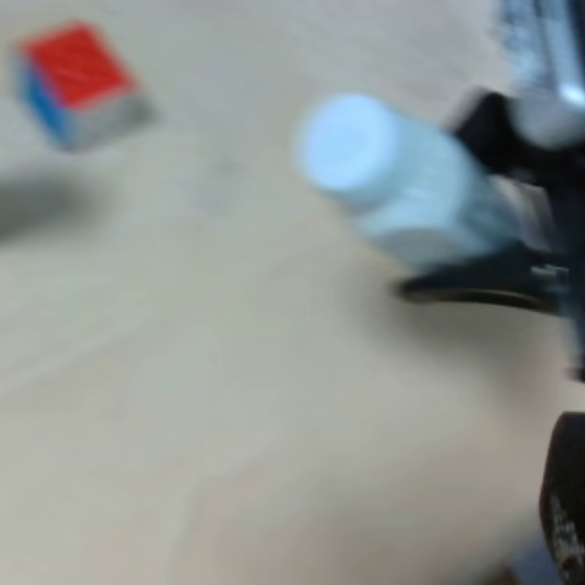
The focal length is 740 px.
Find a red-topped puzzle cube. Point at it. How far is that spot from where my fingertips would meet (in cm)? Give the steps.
Where the fingertips would meet: pixel (231, 477), depth ≈ 12.4 cm
Red-topped puzzle cube: pixel (84, 96), depth ≈ 47.0 cm
Ahead = object depth − fingertip depth = 47.0 − 12.4 = 34.6 cm
Right of the fingertips ≈ -8.4 cm
Down from the fingertips ≈ -15.7 cm
Total distance = √(ahead² + right² + down²) = √(34.6² + (-8.4)² + (-15.7)²) = 38.9 cm
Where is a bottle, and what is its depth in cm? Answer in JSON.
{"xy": [430, 194], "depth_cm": 31.8}
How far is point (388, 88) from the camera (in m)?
0.586
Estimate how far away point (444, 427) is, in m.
0.479
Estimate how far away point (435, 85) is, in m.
0.597
